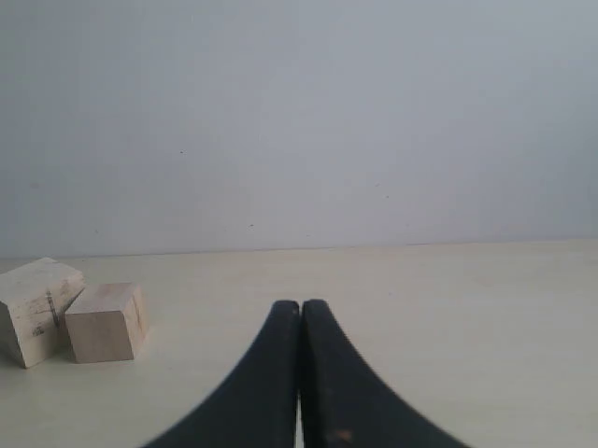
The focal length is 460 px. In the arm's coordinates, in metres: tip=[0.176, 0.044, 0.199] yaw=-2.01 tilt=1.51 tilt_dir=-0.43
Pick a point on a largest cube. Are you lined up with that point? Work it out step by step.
Largest cube: pixel (36, 308)
Going straight down, the gripper lands: below the picture
Error right in the picture: about -0.275 m
Error up in the picture: about 0.294 m
Picture right, in the arm's axes = (cos(yaw), sin(yaw)) = (cos(-2.01), sin(-2.01)) = (-0.425, -0.905)
Picture up, in the arm's axes = (-sin(yaw), cos(yaw)) = (0.905, -0.425)
Move = error right * picture right + error up * picture up = -0.275 * (-0.425, -0.905) + 0.294 * (0.905, -0.425) = (0.383, 0.124) m
Target = tip + move = (0.176, 0.044) + (0.383, 0.124) = (0.559, 0.168) m
Distance to move = sqrt(0.383^2 + 0.124^2) = 0.403 m
Lined up (within 0.02 m)? 0.403 >= 0.02, so no
